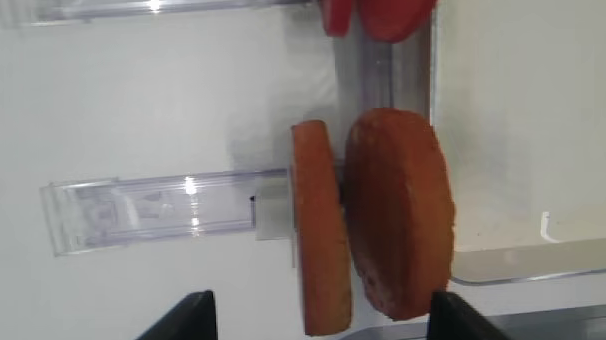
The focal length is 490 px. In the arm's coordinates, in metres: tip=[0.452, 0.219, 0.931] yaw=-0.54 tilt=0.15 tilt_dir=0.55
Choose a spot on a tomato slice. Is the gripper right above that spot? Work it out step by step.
Tomato slice: at (395, 7)
Where the gripper would land: (310, 240)
Error right in the picture ≈ 0.034 m
Error up in the picture ≈ 0.082 m
Picture right, in the arm's axes = (cos(yaw), sin(yaw)) = (cos(-0.54), sin(-0.54)) = (0.858, -0.514)
Picture up, in the arm's axes = (-sin(yaw), cos(yaw)) = (0.514, 0.858)
Move = error right * picture right + error up * picture up = 0.034 * (0.858, -0.514) + 0.082 * (0.514, 0.858) = (0.071, 0.053) m
Goal = tip + move = (0.452, 0.219) + (0.071, 0.053) = (0.523, 0.272) m
Distance to move = sqrt(0.071^2 + 0.053^2) = 0.089 m
Lined up (within 0.02 m)? 0.089 >= 0.02, so no
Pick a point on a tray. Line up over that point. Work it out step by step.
Tray: at (535, 70)
Where the gripper would land: (310, 240)
Error right in the picture ≈ 0.124 m
Error up in the picture ≈ 0.059 m
Picture right, in the arm's axes = (cos(yaw), sin(yaw)) = (cos(-0.54), sin(-0.54)) = (0.858, -0.514)
Picture up, in the arm's axes = (-sin(yaw), cos(yaw)) = (0.514, 0.858)
Move = error right * picture right + error up * picture up = 0.124 * (0.858, -0.514) + 0.059 * (0.514, 0.858) = (0.137, -0.013) m
Goal = tip + move = (0.452, 0.219) + (0.137, -0.013) = (0.589, 0.206) m
Distance to move = sqrt(0.137^2 + (-0.013)^2) = 0.138 m
Lined up already (within 0.02 m)? 0.138 >= 0.02, so no
